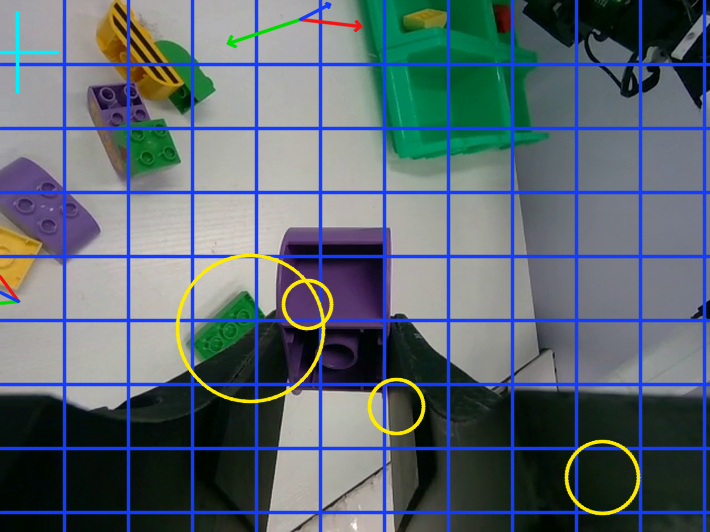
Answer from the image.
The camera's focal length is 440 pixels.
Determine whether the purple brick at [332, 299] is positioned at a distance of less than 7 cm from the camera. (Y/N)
N
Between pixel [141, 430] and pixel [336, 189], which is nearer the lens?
pixel [141, 430]
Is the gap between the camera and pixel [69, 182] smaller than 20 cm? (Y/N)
N
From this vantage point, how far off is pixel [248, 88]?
38.4 cm
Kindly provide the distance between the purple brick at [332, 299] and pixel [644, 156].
73.1 cm
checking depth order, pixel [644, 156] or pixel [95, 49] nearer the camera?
pixel [95, 49]
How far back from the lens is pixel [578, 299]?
76.4 cm
